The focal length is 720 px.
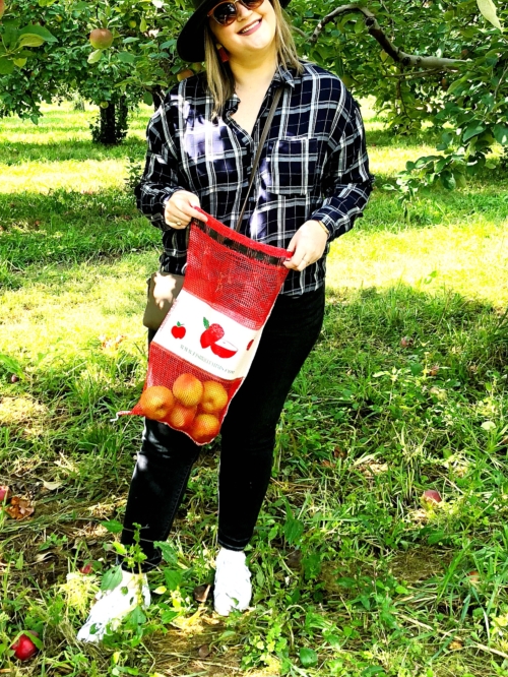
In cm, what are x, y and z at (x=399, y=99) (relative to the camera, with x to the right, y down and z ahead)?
(81, -133, 389)

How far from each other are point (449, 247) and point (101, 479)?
4.35 meters

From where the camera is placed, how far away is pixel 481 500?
2.83m

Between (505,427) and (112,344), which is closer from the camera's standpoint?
(505,427)

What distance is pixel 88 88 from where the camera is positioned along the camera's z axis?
10.3 meters

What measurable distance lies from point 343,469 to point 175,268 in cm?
130

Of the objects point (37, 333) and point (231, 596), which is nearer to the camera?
point (231, 596)

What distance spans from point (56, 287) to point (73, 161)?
8.77m

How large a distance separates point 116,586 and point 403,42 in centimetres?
350

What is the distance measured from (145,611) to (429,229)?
18.8ft

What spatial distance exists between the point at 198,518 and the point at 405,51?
305 centimetres

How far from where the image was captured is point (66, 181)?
1114 centimetres

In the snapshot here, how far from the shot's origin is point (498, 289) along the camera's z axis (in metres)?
5.03

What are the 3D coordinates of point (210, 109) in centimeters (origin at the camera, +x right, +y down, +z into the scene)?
(-12, -62, 189)

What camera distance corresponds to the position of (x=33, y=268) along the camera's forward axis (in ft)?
20.8

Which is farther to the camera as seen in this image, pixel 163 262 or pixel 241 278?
pixel 163 262

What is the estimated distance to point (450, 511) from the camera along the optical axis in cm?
280

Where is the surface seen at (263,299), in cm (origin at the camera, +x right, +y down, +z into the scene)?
(2, -10, 184)

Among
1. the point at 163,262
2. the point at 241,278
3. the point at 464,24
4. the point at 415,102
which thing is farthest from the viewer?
the point at 415,102

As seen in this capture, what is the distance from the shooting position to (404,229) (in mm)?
7311

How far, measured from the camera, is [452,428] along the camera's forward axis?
10.9 feet

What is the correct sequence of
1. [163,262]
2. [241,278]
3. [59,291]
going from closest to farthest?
[241,278] < [163,262] < [59,291]

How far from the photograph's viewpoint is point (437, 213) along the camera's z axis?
26.3ft
